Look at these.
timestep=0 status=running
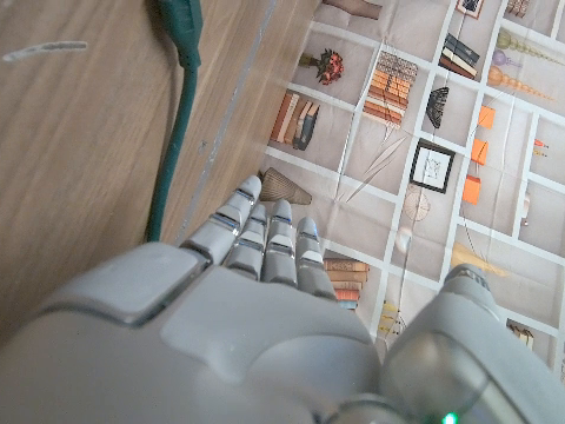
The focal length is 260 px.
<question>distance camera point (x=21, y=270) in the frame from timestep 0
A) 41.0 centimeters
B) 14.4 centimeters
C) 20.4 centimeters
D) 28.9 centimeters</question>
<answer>B)</answer>
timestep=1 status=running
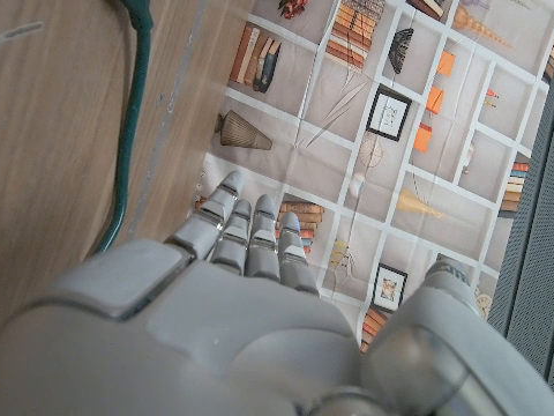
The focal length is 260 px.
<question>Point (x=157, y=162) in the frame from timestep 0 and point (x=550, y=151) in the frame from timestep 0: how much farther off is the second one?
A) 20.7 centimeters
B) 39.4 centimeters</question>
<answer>B)</answer>
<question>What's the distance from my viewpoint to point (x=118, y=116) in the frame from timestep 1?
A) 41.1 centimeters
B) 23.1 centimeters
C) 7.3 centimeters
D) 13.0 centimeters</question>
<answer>B)</answer>
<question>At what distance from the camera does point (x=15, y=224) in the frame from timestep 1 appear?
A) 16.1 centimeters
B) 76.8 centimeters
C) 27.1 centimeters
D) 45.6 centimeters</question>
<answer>A)</answer>
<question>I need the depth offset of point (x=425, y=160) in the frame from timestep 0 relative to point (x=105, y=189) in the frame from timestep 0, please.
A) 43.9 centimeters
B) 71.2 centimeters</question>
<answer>A)</answer>
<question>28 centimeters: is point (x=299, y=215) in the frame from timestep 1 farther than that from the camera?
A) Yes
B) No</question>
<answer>A)</answer>
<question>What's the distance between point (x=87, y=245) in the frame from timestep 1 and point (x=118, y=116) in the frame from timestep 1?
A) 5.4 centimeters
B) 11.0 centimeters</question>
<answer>B)</answer>
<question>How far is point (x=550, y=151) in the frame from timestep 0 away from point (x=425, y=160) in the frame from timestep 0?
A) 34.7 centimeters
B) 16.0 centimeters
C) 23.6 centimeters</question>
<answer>A)</answer>
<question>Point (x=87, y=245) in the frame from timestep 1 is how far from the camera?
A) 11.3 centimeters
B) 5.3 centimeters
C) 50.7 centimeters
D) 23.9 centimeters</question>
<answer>D)</answer>
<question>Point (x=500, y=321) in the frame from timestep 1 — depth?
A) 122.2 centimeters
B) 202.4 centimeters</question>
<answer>A)</answer>
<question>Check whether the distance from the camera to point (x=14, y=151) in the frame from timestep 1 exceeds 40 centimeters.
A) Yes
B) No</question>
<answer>B)</answer>
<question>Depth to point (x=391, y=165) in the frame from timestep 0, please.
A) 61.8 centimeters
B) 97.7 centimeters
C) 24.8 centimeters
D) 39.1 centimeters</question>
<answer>A)</answer>
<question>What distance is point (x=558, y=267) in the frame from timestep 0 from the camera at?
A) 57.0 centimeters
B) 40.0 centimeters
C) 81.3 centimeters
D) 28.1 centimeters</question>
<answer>A)</answer>
